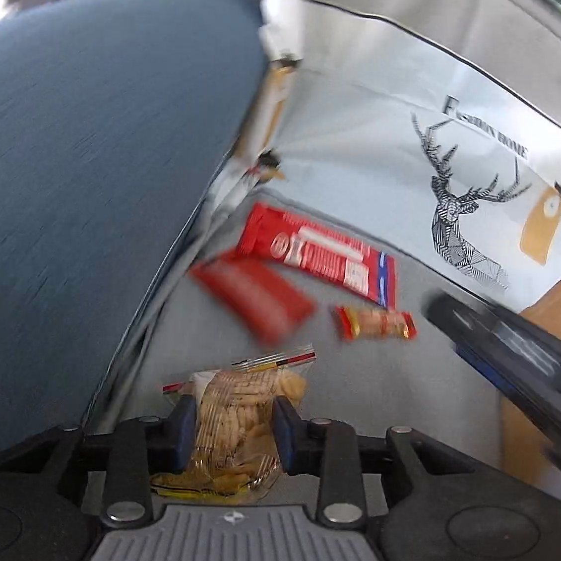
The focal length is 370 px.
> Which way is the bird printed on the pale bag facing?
It's a stag with antlers, not a bird.
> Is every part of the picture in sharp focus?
No, some parts are blurry.
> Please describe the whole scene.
A dark gripper reaches over a grey surface where several packaged snacks lie, including a clear packet between its jaws and some red wrappers. Behind them is a pale bag or sheet printed with a stag, and a large dark blue-grey shape fills the left side. Another dark object, out of focus, pokes in from the right.
> Looking at the picture, what's the actual width of the small red-and-gold cracker pack at (376, 323), in inches? Format: JSON
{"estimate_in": 0.9}
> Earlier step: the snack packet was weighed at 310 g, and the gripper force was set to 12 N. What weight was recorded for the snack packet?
The snack packet was recorded at 310 g.
